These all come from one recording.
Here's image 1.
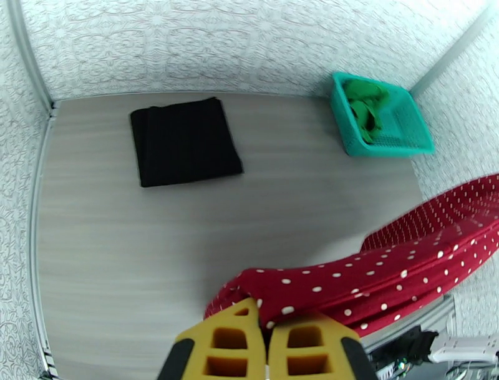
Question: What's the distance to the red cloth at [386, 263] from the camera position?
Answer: Maybe 94 mm.

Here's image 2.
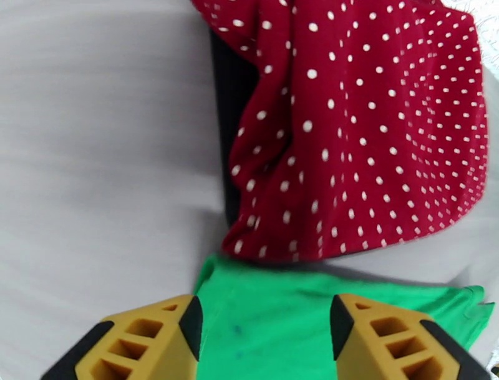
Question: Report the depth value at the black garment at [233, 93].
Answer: Somewhere near 142 mm.

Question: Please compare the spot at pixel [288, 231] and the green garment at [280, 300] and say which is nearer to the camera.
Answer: The closer one is the spot at pixel [288, 231].

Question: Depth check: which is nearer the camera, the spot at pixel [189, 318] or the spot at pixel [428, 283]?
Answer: The spot at pixel [189, 318], by the look of it.

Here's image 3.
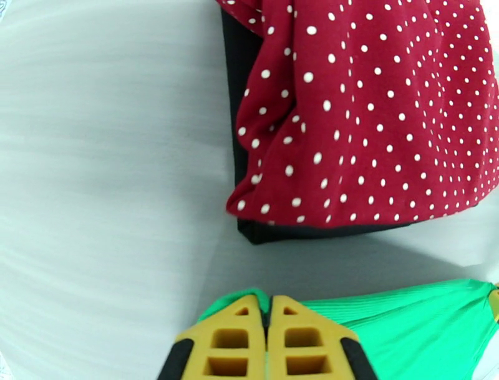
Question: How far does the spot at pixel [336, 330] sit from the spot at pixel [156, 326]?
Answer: 126 mm or so.

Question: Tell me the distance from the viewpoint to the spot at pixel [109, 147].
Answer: The camera is 132 mm from the spot at pixel [109, 147].

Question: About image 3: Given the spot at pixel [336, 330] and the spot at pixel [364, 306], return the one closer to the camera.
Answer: Closer: the spot at pixel [336, 330]

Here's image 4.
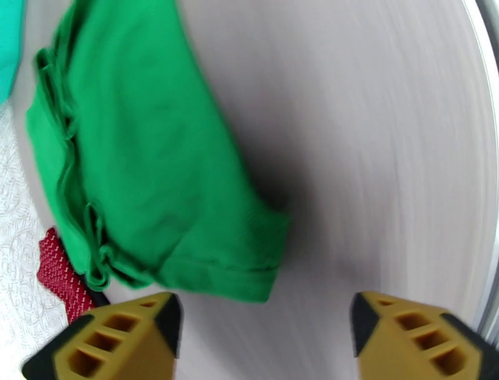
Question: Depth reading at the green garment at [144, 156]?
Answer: It's about 150 mm away.

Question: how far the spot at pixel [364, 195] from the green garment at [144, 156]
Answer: Estimated: 126 mm.

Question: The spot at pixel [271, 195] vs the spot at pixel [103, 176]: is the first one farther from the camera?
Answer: no

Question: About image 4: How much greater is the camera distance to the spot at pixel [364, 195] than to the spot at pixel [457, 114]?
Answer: Roughly 29 mm.

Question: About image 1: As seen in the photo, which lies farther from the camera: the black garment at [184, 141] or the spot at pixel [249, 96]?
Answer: The spot at pixel [249, 96] is further away.

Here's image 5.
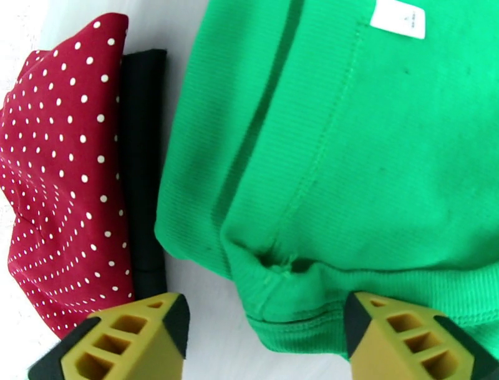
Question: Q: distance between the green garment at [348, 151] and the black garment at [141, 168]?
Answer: Estimated: 92 mm.

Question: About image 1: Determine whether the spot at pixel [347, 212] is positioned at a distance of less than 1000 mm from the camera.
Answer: yes

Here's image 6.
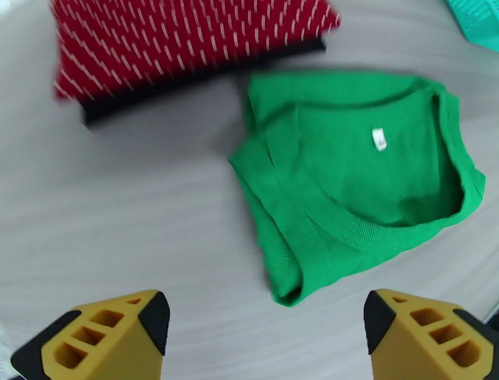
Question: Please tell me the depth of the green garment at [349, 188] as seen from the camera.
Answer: Depth: 222 mm.

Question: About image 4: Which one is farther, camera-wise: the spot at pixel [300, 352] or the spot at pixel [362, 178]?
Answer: The spot at pixel [300, 352] is farther.

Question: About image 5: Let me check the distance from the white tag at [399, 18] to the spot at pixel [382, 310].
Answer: That's roughly 97 mm.

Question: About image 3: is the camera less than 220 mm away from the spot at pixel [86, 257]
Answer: yes

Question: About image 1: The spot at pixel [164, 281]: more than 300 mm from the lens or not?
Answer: yes

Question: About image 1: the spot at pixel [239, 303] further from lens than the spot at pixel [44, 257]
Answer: no

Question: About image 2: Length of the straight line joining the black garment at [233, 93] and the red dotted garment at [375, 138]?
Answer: My estimate is 81 mm.

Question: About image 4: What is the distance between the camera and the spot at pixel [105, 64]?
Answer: The spot at pixel [105, 64] sits about 139 mm away.

